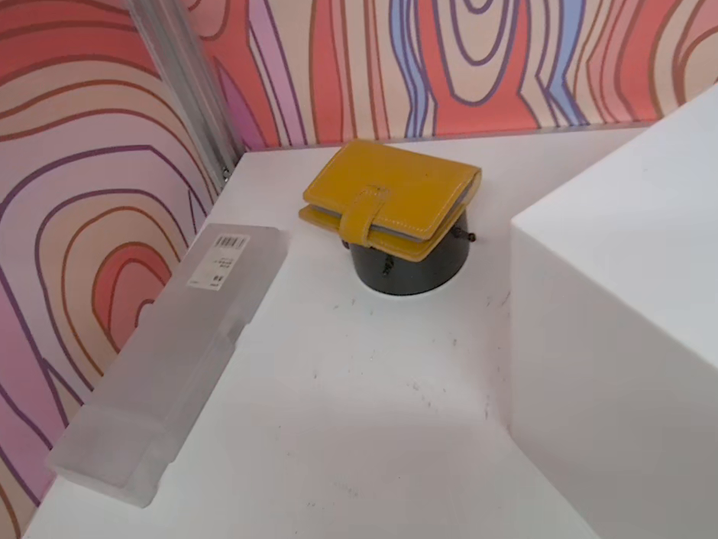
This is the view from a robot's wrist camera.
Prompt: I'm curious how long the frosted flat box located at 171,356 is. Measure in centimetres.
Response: 21.1 centimetres

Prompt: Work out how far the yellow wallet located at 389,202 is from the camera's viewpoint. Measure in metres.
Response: 0.333 metres

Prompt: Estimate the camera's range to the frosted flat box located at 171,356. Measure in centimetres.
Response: 35.1 centimetres

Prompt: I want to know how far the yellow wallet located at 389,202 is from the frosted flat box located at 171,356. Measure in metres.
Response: 0.176 metres

